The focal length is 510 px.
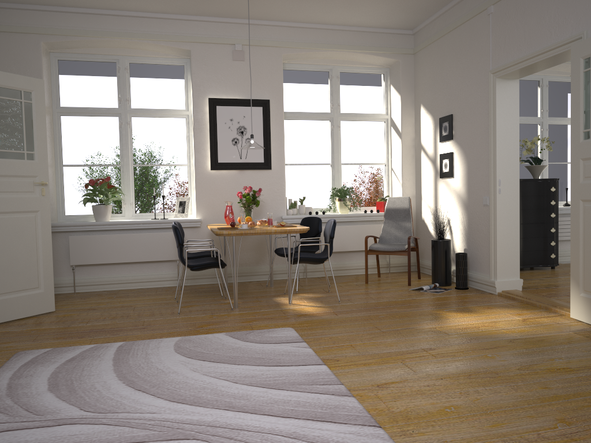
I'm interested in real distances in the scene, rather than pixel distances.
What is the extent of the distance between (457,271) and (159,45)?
14.2 ft

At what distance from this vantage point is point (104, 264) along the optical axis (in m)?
5.94

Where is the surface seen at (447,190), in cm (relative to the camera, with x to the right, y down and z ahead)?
(157, -37, 609)

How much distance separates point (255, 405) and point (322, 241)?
4.06 m

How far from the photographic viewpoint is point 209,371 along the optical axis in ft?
9.95

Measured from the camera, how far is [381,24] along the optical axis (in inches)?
255

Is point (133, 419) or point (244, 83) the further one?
point (244, 83)

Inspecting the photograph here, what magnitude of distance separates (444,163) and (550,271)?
6.87ft

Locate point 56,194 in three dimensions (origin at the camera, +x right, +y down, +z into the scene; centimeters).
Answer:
(-310, -33, 610)

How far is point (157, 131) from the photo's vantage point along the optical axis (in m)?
6.42

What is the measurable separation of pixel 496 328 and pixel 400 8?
3.90 metres

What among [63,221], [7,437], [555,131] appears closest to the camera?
[7,437]

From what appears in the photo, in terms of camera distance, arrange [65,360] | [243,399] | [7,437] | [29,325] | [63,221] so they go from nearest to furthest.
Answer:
[7,437], [243,399], [65,360], [29,325], [63,221]

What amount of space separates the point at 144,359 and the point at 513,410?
2.22 m

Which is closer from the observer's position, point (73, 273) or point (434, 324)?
point (434, 324)

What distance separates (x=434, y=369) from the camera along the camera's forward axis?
3017 millimetres

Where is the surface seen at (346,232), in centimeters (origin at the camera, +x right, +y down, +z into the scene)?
(39, 14, 659)

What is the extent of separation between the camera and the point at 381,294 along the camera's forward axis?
17.5ft

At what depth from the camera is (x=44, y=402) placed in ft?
8.60

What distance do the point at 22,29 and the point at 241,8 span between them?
7.87 feet

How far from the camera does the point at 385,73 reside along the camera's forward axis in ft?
23.4

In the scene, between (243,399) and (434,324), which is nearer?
(243,399)

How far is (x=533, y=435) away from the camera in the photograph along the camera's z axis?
2166mm
